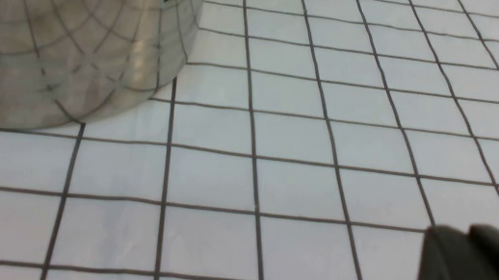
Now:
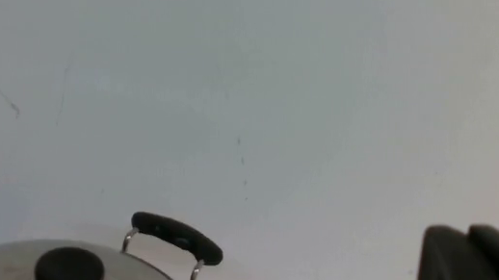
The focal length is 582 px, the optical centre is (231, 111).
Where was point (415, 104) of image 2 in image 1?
out of view
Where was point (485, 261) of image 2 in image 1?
on the gripper
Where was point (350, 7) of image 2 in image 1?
out of view
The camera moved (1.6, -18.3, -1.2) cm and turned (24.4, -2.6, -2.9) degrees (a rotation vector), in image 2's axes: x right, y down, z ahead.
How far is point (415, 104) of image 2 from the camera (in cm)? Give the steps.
Match in image 1: out of view, so can't triangulate
Depth by eye ≈ 48.8 cm
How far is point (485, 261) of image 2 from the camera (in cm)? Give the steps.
Match in image 1: it moves with the camera, so can't triangulate
Depth by eye ≈ 9.8 cm
